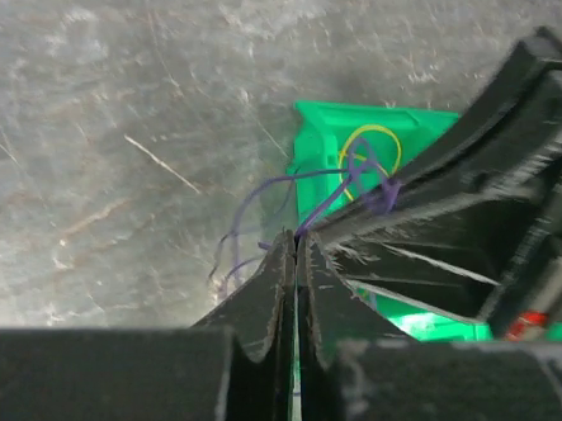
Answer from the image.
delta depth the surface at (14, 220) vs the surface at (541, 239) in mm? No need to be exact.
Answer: approximately 174 millimetres
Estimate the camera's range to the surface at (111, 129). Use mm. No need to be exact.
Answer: approximately 368 millimetres
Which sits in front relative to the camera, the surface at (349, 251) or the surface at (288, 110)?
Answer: the surface at (349, 251)
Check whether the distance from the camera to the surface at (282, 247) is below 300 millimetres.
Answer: yep
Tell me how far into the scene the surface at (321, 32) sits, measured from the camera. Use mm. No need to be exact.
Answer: approximately 444 millimetres
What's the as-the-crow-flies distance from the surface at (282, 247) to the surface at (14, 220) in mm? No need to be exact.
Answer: approximately 274 millimetres
